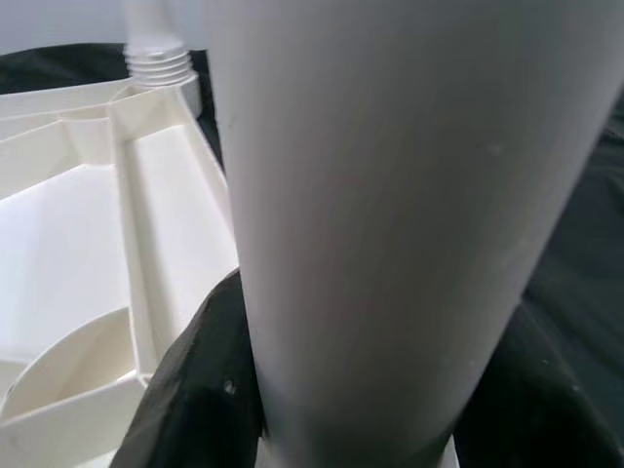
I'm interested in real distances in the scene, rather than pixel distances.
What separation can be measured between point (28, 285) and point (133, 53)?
0.817 feet

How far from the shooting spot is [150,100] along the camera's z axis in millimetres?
327

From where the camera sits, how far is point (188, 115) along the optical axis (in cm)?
31.8

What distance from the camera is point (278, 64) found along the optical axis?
0.044m

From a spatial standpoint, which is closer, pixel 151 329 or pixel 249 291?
pixel 249 291

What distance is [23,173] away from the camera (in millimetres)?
269

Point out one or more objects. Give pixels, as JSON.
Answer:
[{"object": "leg", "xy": [370, 214]}]

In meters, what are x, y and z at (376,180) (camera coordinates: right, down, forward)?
(0.008, -0.006, 0.048)

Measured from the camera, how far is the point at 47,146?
0.928 feet

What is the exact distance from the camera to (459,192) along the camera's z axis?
0.158 feet

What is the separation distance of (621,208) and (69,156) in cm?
36.9

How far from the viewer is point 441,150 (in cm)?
4.6

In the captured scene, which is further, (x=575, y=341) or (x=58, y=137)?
(x=58, y=137)

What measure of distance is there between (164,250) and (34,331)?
0.224 feet

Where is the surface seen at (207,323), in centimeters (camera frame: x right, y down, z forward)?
(-1.8, 1.6, 6.5)

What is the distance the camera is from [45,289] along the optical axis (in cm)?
18.1

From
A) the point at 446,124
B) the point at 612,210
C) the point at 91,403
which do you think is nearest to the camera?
the point at 446,124
